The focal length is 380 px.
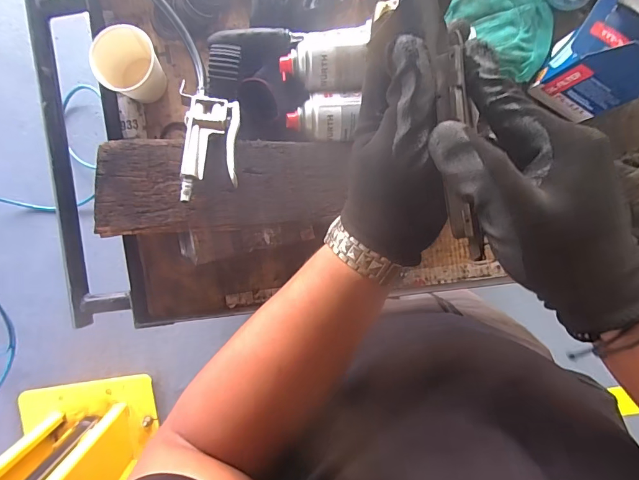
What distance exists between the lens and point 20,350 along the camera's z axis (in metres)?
1.18

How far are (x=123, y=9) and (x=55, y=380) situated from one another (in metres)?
1.49

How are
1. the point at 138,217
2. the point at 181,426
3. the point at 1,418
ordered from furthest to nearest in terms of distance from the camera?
the point at 1,418, the point at 138,217, the point at 181,426

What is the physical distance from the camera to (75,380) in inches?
51.94

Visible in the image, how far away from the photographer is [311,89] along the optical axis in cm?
45.1

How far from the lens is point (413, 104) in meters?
0.21

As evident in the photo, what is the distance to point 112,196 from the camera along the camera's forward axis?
1.316ft

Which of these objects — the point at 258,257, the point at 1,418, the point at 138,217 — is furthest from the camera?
the point at 1,418

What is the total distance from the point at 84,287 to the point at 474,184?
0.50m

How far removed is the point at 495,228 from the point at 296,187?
276 mm

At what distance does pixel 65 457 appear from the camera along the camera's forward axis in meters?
1.05

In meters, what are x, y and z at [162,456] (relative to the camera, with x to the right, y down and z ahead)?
(-0.108, 0.148, 0.249)

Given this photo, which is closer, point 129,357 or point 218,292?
point 218,292

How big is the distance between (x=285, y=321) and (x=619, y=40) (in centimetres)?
46.9

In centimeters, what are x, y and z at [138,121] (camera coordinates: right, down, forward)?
(-23.8, -15.5, 47.3)

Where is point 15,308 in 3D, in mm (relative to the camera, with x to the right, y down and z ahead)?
(-980, 222, 1128)

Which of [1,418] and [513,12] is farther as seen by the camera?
[1,418]

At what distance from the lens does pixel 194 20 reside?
455 millimetres

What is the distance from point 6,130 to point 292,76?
4.427ft

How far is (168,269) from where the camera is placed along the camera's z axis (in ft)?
1.60

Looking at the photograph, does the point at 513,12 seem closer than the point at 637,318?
No

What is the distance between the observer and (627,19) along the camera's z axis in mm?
438

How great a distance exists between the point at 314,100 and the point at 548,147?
0.943ft
